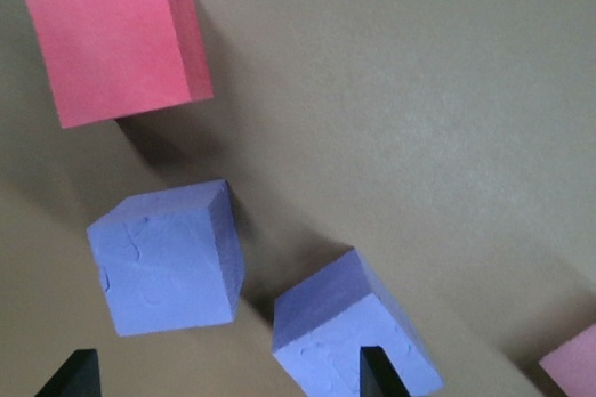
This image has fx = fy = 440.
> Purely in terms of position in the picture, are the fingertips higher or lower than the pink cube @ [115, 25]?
lower
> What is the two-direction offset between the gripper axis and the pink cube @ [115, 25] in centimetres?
4.8 centimeters to the left / 12.5 centimeters up
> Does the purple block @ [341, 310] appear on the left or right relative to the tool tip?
right
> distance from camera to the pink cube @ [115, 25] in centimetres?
18.0 centimeters
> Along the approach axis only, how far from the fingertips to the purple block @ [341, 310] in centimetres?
4.4 centimeters
